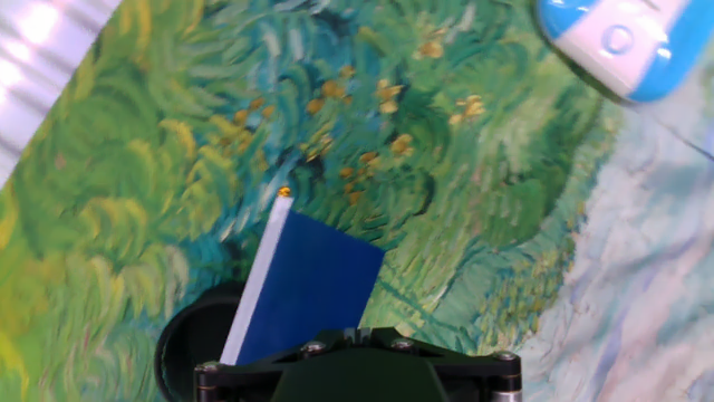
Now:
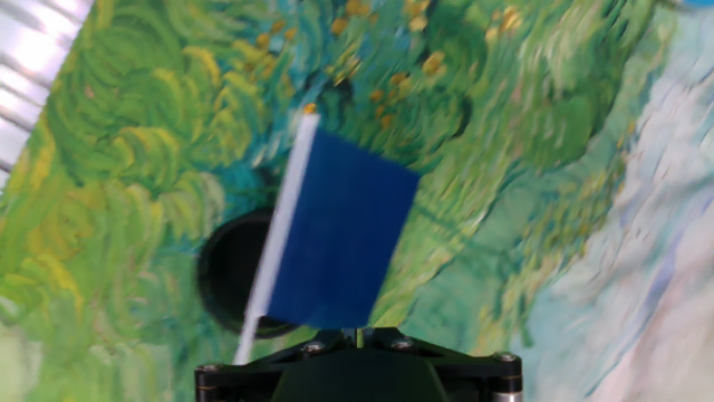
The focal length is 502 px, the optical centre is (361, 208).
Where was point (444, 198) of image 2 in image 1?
[407, 273]
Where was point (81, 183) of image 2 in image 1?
[42, 255]
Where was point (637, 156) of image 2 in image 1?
[585, 236]
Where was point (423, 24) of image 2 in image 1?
[393, 107]
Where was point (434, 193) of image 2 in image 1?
[397, 269]
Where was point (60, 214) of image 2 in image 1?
[18, 285]
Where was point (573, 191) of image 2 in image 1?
[527, 268]
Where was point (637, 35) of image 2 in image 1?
[587, 125]
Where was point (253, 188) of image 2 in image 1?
[219, 262]
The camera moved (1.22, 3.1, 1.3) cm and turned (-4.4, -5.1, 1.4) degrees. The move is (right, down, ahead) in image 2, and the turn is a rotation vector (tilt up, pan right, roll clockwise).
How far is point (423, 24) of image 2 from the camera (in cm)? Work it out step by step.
Match in image 1: (393, 107)
Lens distortion: small
Without the rotation = (393, 107) rotated by (4.4, 5.1, -1.4) degrees = (436, 64)
Disparity in y = 64 − 24 = 40 px
Pixels from centre = 64 − 208 = -144 px
Depth = (focal length × move down − pixels from centre × move ahead) / disparity = (502 × 3.1 − (-144) × 1.3) / 40 = (1556.2 − (-187.2)) / 40 = 1743.4 / 40 = 43.6 cm
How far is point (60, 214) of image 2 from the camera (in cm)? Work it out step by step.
Match in image 1: (18, 285)
Lens distortion: small
Without the rotation = (18, 285) rotated by (4.4, 5.1, -1.4) degrees = (84, 250)
Disparity in y = 250 − 214 = 36 px
Pixels from centre = 250 − 208 = 42 px
Depth = (focal length × move down − pixels from centre × move ahead) / disparity = (502 × 3.1 − 42 × 1.3) / 36 = (1556.2 − 54.6) / 36 = 1501.6 / 36 = 41.7 cm
